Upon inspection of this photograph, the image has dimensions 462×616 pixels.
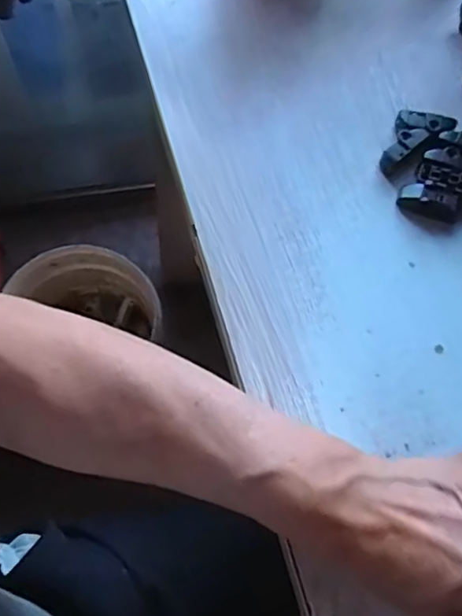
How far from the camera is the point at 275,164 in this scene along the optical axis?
1.472ft

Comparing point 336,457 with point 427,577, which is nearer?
point 427,577

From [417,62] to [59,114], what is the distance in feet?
3.310

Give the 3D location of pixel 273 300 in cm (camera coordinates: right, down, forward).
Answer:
(2.9, -0.5, 39.4)

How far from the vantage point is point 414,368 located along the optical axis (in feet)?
1.264

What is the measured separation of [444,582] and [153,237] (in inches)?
42.15

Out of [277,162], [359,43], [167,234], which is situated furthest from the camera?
[167,234]

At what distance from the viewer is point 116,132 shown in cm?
138.1

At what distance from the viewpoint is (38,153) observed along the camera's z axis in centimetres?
137.4

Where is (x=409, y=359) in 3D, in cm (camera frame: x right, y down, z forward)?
(12.1, 3.5, 38.7)

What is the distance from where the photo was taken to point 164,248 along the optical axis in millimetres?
1233

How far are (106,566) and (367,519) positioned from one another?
0.889 ft

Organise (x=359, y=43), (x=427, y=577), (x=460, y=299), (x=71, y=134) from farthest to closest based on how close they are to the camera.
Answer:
1. (x=71, y=134)
2. (x=359, y=43)
3. (x=460, y=299)
4. (x=427, y=577)

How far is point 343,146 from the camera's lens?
455mm

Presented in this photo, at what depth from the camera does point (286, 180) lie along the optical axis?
0.443 meters

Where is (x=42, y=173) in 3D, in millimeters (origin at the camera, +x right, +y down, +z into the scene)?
(-468, -334, 1412)

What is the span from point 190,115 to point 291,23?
0.145 m

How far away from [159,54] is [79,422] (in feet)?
1.057

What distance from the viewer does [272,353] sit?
380 millimetres

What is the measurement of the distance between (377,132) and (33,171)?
113.9cm

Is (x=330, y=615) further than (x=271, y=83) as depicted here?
No

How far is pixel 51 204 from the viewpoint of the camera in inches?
47.85

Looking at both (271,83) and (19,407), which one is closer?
(19,407)
